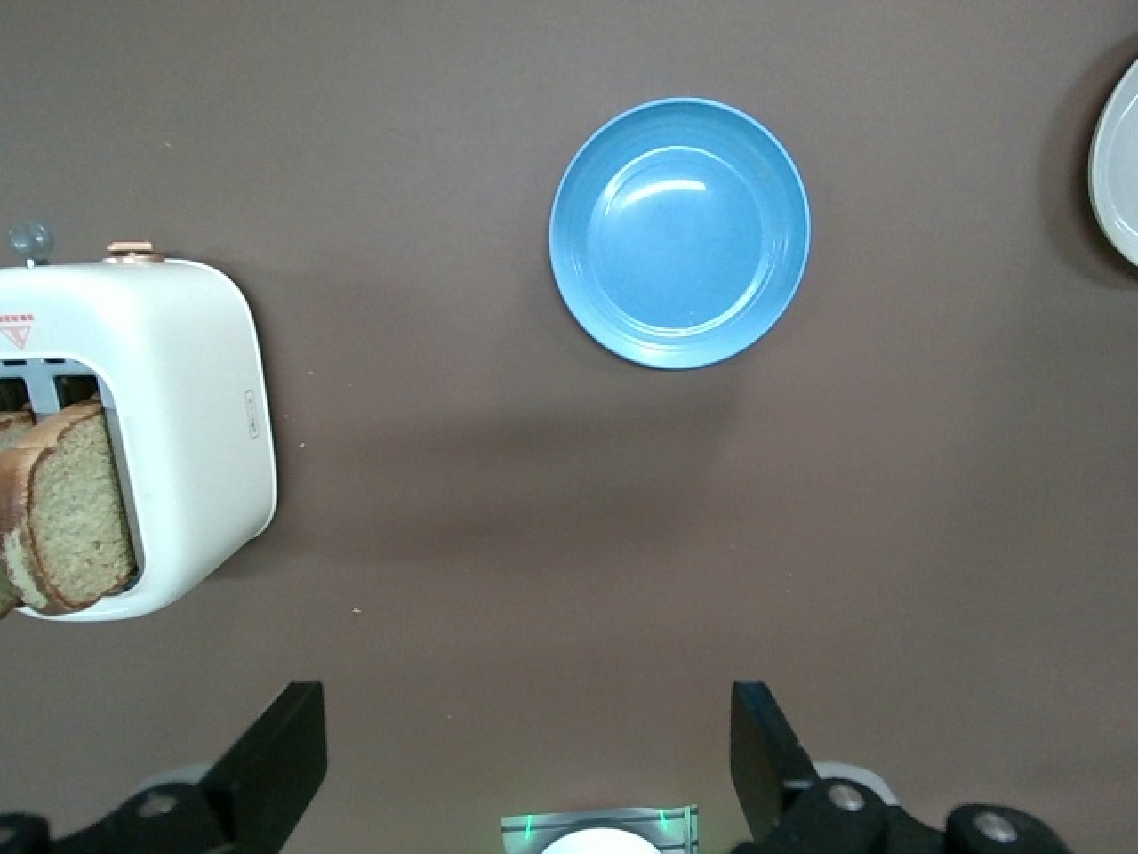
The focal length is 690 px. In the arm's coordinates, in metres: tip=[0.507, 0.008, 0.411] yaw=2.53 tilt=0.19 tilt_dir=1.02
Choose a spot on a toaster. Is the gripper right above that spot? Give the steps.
Toaster: at (148, 330)
Where the gripper would land: (556, 369)
Offset right in the picture ≈ -0.242 m
Offset up in the picture ≈ 0.056 m
Picture right, in the arm's axes = (cos(yaw), sin(yaw)) = (cos(2.53), sin(2.53)) = (-0.819, 0.574)
Picture up, in the arm's axes = (-sin(yaw), cos(yaw)) = (-0.574, -0.819)
Move = offset right × picture right + offset up × picture up = -0.242 × (-0.819, 0.574) + 0.056 × (-0.574, -0.819) = (0.166, -0.185) m
New position = tip + move = (0.507, 0.008) + (0.166, -0.185) = (0.673, -0.177) m
Length of the move = √(0.166² + (-0.185)²) = 0.249 m
Lined up (within 0.02 m)? 0.249 ≥ 0.02, so no
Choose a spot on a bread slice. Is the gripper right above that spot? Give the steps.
Bread slice: at (64, 534)
Where the gripper would land: (556, 369)
Offset right in the picture ≈ -0.267 m
Offset up in the picture ≈ -0.047 m
Picture right, in the arm's axes = (cos(yaw), sin(yaw)) = (cos(2.53), sin(2.53)) = (-0.819, 0.574)
Picture up, in the arm's axes = (-sin(yaw), cos(yaw)) = (-0.574, -0.819)
Move = offset right × picture right + offset up × picture up = -0.267 × (-0.819, 0.574) + (-0.047) × (-0.574, -0.819) = (0.246, -0.115) m
New position = tip + move = (0.507, 0.008) + (0.246, -0.115) = (0.753, -0.107) m
Length of the move = √(0.246² + (-0.115)²) = 0.272 m
Lined up (within 0.02 m)? 0.272 ≥ 0.02, so no
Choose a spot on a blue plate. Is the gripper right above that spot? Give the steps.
Blue plate: at (681, 212)
Where the gripper would land: (556, 369)
Offset right in the picture ≈ 0.100 m
Offset up in the picture ≈ 0.122 m
Picture right, in the arm's axes = (cos(yaw), sin(yaw)) = (cos(2.53), sin(2.53)) = (-0.819, 0.574)
Picture up, in the arm's axes = (-sin(yaw), cos(yaw)) = (-0.574, -0.819)
Move = offset right × picture right + offset up × picture up = 0.100 × (-0.819, 0.574) + 0.122 × (-0.574, -0.819) = (-0.152, -0.043) m
New position = tip + move = (0.507, 0.008) + (-0.152, -0.043) = (0.355, -0.035) m
Length of the move = √((-0.152)² + (-0.043)²) = 0.158 m
Lined up (within 0.02 m)? 0.158 ≥ 0.02, so no
